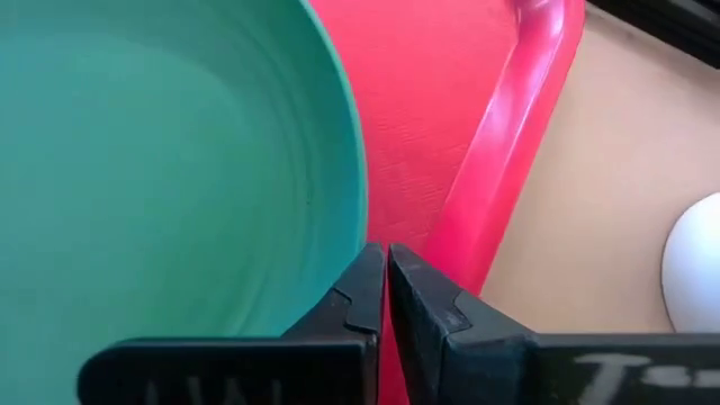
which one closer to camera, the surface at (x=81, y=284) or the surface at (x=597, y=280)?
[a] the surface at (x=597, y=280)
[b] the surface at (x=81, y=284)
b
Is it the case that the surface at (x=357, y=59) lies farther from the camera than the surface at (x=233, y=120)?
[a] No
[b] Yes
b
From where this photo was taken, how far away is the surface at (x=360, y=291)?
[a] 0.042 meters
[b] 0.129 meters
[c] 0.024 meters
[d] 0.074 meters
d
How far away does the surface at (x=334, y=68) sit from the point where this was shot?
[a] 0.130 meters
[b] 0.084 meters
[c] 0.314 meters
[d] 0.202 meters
a
